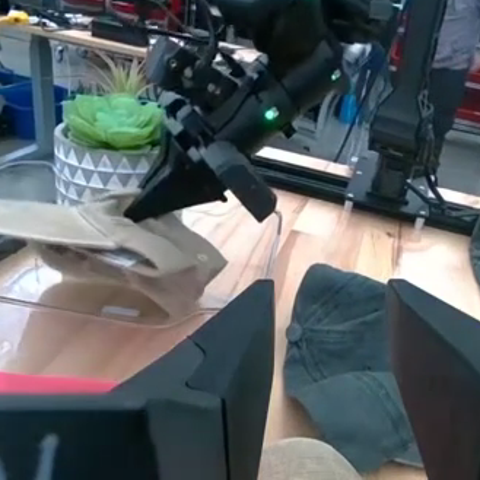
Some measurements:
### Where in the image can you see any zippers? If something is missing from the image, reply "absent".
absent

